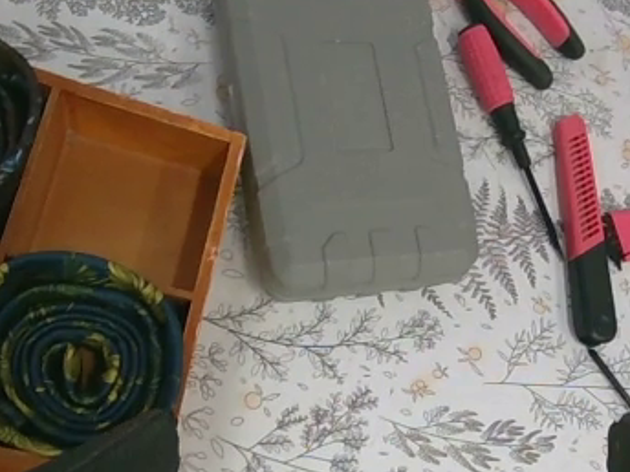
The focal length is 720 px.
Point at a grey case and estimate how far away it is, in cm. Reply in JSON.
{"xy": [347, 114], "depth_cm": 37.7}
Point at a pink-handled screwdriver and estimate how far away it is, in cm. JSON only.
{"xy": [489, 79], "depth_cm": 45.2}
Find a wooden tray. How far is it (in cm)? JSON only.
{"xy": [92, 191], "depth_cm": 36.7}
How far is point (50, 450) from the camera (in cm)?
29.0
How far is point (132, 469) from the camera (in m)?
0.12
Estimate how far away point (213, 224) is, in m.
0.34
